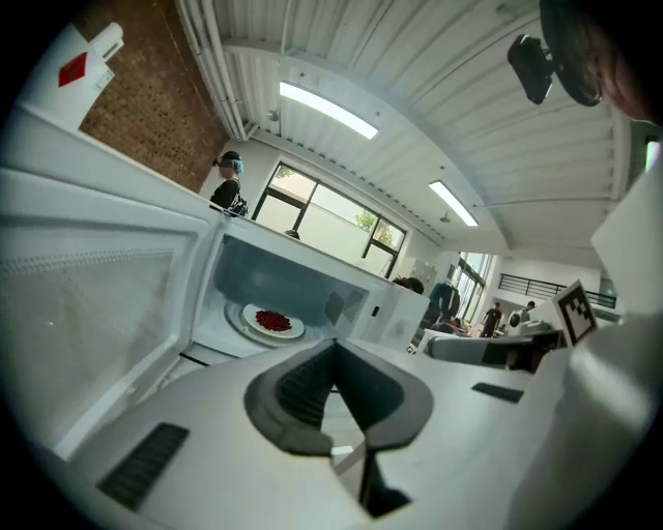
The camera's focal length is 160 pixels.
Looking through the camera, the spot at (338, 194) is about 2.9 meters away.
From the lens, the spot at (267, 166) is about 2.3 meters away.
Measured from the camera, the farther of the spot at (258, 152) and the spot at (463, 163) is the spot at (258, 152).
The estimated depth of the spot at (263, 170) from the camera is 2.3 meters.
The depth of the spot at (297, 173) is 2.6 meters.
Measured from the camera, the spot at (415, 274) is 2.7 meters away.
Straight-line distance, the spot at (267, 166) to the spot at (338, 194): 1.4 meters.
